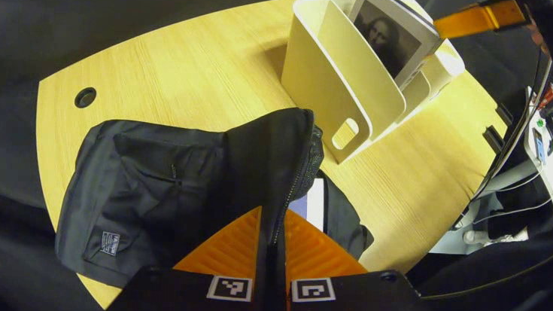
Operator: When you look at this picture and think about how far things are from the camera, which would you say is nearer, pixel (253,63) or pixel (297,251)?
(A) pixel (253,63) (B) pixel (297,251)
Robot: (B) pixel (297,251)
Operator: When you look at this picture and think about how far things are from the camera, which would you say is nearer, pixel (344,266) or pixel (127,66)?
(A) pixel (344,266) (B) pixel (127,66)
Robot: (A) pixel (344,266)
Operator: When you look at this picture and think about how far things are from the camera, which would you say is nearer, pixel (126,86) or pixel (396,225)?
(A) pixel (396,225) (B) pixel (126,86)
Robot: (A) pixel (396,225)
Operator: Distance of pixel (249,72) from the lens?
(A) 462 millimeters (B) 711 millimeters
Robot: (A) 462 millimeters
